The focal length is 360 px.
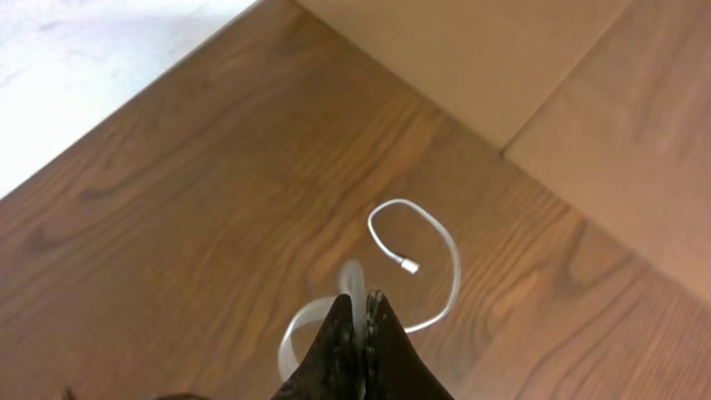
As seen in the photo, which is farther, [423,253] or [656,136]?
[423,253]

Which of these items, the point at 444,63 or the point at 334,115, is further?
the point at 334,115

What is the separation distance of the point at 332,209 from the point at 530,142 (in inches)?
9.62

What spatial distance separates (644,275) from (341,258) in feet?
1.134

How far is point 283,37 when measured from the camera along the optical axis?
53.2 cm

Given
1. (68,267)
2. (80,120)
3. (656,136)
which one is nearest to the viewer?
(656,136)

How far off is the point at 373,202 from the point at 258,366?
22.1cm

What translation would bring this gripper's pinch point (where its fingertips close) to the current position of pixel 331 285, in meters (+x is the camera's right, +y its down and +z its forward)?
(-0.023, 0.063, 0.312)

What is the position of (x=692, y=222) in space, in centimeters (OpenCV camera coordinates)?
(33.3, 2.4, 34.9)

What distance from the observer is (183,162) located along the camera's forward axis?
0.462 meters

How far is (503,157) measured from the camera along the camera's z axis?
46.0 centimetres

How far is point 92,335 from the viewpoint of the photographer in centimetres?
39.0

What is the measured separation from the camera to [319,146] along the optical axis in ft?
1.534

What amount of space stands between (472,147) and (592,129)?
140mm

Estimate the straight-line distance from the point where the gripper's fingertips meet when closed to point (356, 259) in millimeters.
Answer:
322

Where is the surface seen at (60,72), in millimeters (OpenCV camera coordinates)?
(-330, -142, 403)

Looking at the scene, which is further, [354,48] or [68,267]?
[354,48]

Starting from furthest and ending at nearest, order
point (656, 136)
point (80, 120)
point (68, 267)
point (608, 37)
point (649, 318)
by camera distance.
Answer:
1. point (80, 120)
2. point (68, 267)
3. point (649, 318)
4. point (656, 136)
5. point (608, 37)

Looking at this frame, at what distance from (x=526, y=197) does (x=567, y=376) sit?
0.199m

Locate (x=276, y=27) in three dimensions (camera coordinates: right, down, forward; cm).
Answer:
(-11.5, -25.8, 54.0)

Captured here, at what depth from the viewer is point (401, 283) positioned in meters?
0.405

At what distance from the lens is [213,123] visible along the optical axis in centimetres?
48.2

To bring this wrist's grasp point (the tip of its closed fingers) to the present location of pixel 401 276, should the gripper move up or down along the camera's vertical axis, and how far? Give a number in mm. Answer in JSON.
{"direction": "down", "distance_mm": 53}

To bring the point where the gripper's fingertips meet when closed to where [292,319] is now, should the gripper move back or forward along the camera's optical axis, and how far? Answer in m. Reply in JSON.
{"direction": "forward", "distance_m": 0.299}

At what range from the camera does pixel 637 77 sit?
294mm

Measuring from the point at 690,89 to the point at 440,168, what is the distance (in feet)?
0.780

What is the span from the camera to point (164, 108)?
0.491m
